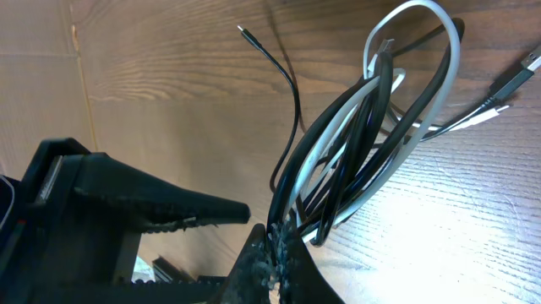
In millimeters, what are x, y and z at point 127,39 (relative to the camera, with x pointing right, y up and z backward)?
(-287, 228, -555)

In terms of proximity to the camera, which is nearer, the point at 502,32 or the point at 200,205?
the point at 200,205

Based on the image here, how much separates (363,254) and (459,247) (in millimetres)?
89

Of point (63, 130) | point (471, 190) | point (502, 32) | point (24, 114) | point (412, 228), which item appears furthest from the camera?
point (63, 130)

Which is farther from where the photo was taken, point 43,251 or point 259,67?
point 259,67

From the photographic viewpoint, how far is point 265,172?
35.5 centimetres

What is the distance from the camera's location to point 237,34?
338 millimetres

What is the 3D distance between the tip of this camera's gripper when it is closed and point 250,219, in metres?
0.308

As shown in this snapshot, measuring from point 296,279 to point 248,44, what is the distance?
31.3 cm

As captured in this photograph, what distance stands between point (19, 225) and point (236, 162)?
0.288 m

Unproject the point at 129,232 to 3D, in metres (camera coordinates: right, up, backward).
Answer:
(-0.080, -0.047, -0.158)

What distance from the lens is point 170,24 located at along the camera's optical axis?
1.435 ft

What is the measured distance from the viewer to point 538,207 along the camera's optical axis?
182 mm

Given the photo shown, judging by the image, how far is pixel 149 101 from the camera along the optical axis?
541 millimetres

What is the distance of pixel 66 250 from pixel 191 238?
0.448 m

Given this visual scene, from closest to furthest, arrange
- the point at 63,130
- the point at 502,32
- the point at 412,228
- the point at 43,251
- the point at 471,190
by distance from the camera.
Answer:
the point at 43,251 → the point at 502,32 → the point at 471,190 → the point at 412,228 → the point at 63,130

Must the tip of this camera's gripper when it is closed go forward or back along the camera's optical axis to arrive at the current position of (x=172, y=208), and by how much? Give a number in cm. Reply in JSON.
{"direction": "forward", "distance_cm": 3.0}

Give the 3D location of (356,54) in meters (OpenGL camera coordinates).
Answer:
(0.079, 0.086, -0.245)

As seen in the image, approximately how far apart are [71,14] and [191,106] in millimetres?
627

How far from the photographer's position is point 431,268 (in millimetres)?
237

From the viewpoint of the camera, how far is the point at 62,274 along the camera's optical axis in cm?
11.1

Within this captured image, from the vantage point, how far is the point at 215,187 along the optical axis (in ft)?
1.448

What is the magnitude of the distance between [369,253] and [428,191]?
0.091 meters

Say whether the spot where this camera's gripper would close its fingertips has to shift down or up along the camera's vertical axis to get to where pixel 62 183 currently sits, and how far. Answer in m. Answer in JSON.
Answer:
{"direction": "up", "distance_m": 0.021}

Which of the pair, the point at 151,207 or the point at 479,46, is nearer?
the point at 151,207

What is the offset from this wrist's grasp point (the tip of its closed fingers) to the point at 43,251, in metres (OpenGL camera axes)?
(-0.086, -0.004, -0.010)

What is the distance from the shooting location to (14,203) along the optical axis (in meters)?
0.114
